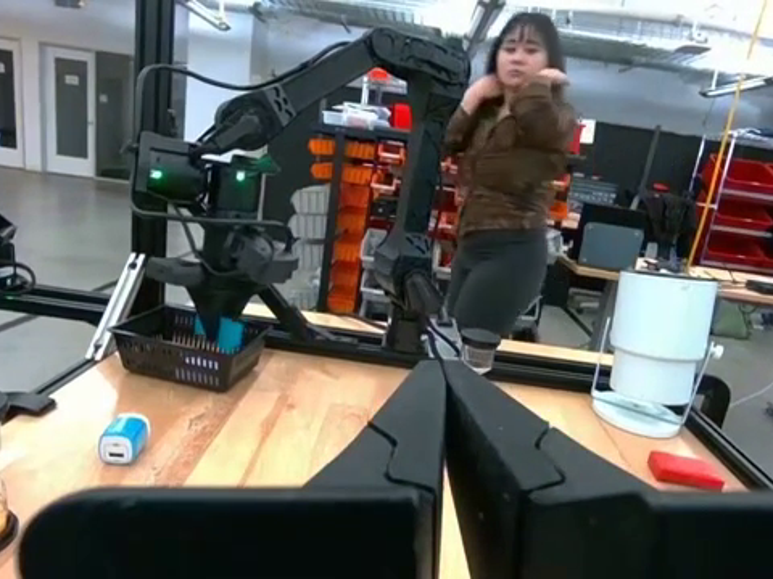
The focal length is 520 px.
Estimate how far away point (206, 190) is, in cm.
57.2
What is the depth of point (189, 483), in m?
0.427
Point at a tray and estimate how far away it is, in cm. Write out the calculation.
Position in the image: (169, 354)
Edge pixels: (112, 328), (256, 364)
Size in the image = sqrt((256 - 112)^2 + (364 - 328)^2) = 148 px
Actual size ≈ 16.6 cm
Depth = focal length * actual size / size in the image = 520 * 16.6 / 148 = 58.3 cm
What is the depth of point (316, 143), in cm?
281.6
